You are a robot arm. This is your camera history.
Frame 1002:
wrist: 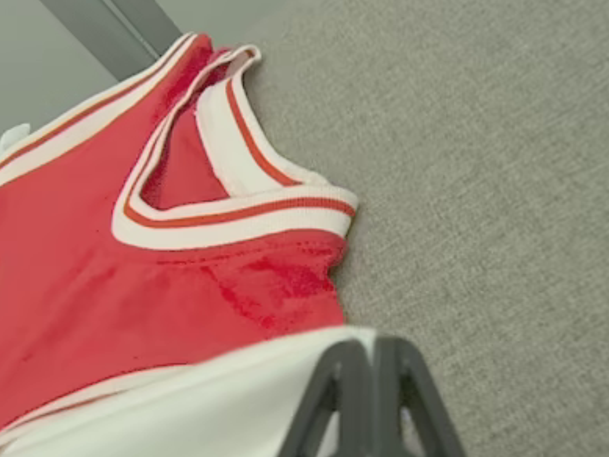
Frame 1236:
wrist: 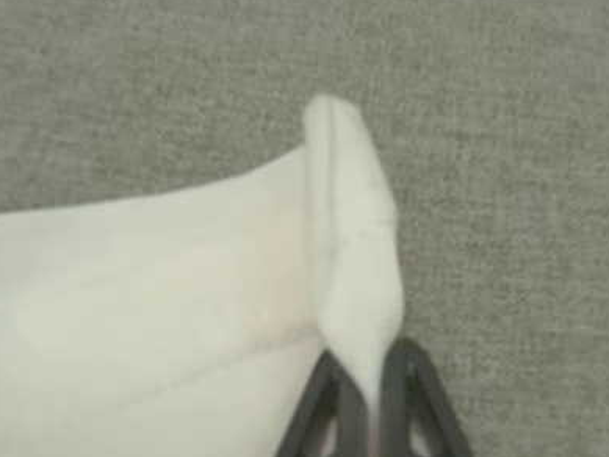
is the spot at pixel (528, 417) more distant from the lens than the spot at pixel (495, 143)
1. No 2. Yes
1. No
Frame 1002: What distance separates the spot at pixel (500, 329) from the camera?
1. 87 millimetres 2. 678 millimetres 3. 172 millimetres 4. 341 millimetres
3. 172 millimetres
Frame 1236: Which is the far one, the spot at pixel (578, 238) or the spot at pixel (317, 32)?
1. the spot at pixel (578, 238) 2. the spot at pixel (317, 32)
2. the spot at pixel (317, 32)
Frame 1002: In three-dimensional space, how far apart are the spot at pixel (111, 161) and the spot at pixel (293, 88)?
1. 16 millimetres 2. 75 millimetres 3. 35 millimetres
2. 75 millimetres
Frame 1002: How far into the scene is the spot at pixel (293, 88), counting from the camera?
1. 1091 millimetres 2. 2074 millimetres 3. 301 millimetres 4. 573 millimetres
3. 301 millimetres
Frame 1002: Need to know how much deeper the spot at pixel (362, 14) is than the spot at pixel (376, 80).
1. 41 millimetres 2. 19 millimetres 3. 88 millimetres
1. 41 millimetres
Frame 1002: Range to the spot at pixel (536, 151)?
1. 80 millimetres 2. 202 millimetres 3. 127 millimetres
2. 202 millimetres
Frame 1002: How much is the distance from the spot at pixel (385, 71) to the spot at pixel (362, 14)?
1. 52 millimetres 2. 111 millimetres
1. 52 millimetres
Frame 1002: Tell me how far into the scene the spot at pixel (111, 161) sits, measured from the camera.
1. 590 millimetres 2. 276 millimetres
2. 276 millimetres
